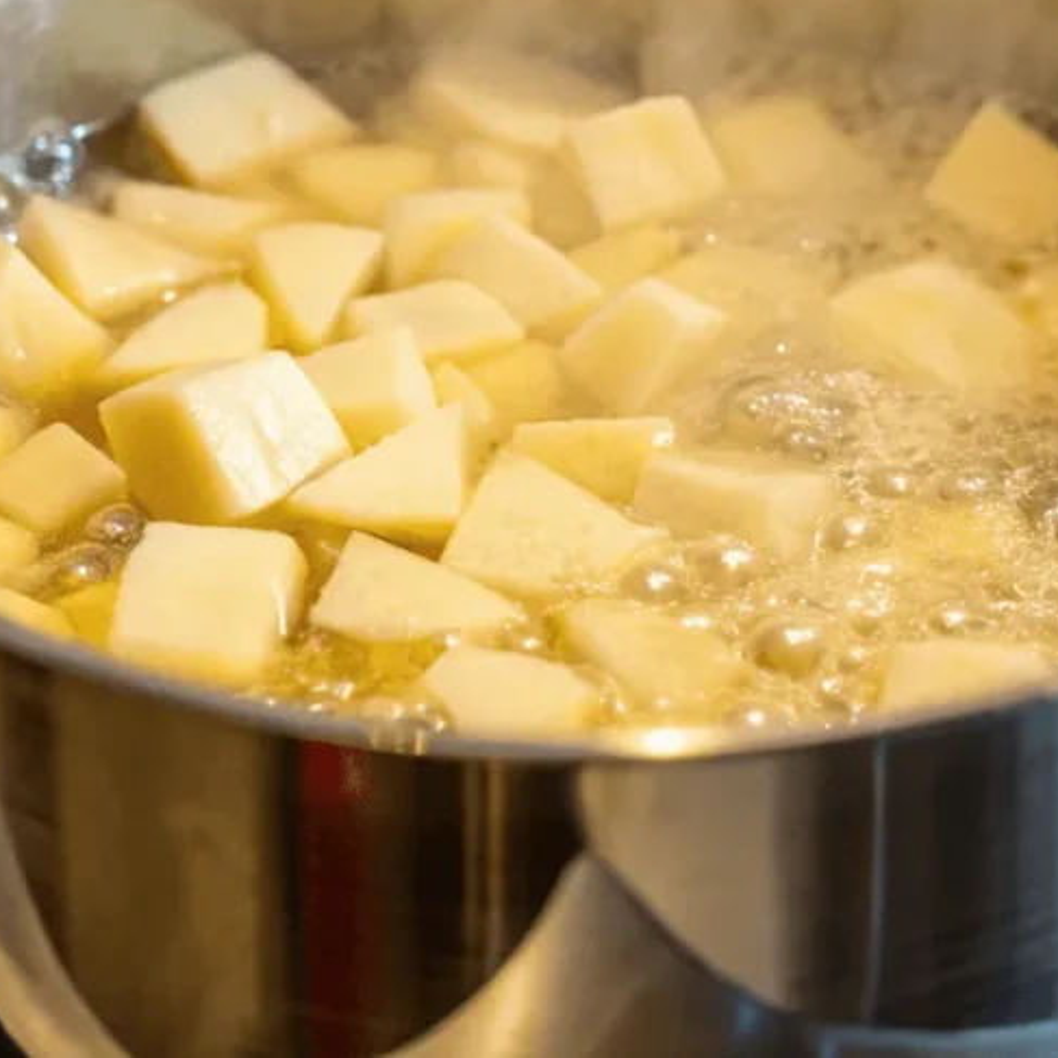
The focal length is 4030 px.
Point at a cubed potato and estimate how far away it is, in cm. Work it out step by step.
Position in the image: (222, 437)
Edge pixels: (109, 450), (337, 422)
Size in the image = sqrt((337 - 109)**2 + (450 - 422)**2) = 230 px
True size ~ 3.0 cm
Depth = focal length * true size / size in the image = 4030 * 3.0 / 230 = 52.6 cm
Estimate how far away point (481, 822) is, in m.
0.406
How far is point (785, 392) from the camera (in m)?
0.557
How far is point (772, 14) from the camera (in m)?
0.620
